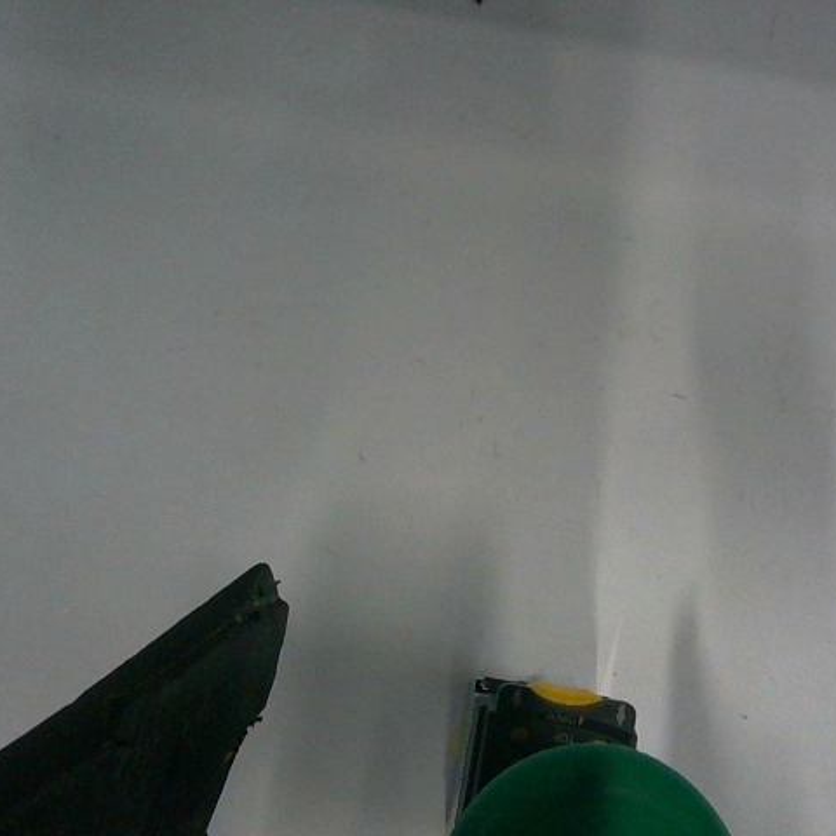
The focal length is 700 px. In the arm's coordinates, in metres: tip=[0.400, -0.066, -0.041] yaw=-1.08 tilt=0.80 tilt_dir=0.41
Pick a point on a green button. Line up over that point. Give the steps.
Green button: at (570, 781)
Spot straight below the gripper: (528, 601)
Gap right in the picture ≈ -0.001 m
Gap up in the picture ≈ -0.023 m
Picture right, in the arm's axes = (cos(yaw), sin(yaw)) = (cos(-1.08), sin(-1.08)) = (0.471, -0.882)
Picture up, in the arm's axes = (-sin(yaw), cos(yaw)) = (0.882, 0.471)
Move = gap right * picture right + gap up * picture up = -0.001 * (0.471, -0.882) + (-0.023) * (0.882, 0.471) = (-0.021, -0.010) m
Target = tip + move = (0.400, -0.066) + (-0.021, -0.010) = (0.379, -0.076) m
Length of the move = sqrt((-0.021)^2 + (-0.010)^2) = 0.023 m
Lined up before the move (within 0.02 m)? 0.023 >= 0.02, so no
